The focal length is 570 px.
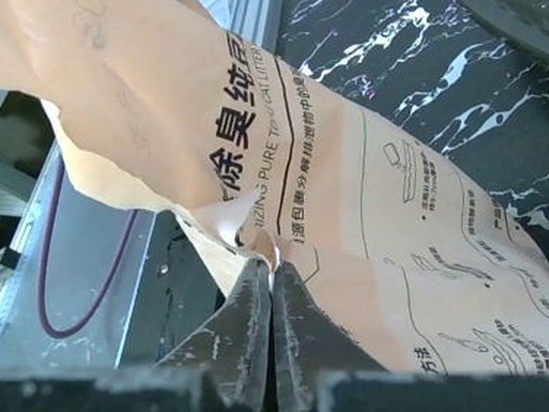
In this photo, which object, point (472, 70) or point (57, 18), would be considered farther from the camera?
point (472, 70)

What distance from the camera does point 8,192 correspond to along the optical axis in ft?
8.162

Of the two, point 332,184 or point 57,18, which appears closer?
point 57,18

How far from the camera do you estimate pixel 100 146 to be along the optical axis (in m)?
0.147

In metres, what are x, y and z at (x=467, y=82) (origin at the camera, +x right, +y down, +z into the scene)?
(0.127, -0.081, 0.373)

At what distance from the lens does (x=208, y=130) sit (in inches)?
6.50

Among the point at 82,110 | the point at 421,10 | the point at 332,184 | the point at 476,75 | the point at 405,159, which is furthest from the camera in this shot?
the point at 421,10

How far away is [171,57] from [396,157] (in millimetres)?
91

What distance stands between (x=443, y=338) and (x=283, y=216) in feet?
0.190

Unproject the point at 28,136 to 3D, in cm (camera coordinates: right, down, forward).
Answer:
(-117.7, -33.2, 273.4)

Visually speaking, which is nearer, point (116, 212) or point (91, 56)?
point (91, 56)

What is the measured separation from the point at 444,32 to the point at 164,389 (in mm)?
425

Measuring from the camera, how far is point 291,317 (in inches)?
4.00

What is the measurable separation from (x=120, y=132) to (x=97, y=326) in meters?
0.470

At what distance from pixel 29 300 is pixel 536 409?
804 millimetres

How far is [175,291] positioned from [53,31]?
1.231ft

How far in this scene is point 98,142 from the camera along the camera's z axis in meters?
0.147

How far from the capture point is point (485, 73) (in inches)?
14.39

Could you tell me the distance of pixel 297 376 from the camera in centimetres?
7.6

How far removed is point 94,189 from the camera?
15.9 cm

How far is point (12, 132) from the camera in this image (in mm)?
2680

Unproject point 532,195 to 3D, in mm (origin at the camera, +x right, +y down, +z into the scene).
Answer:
(136, -6, 299)

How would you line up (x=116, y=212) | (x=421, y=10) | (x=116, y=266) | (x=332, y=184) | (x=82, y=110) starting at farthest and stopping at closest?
(x=116, y=212) > (x=116, y=266) > (x=421, y=10) > (x=332, y=184) > (x=82, y=110)
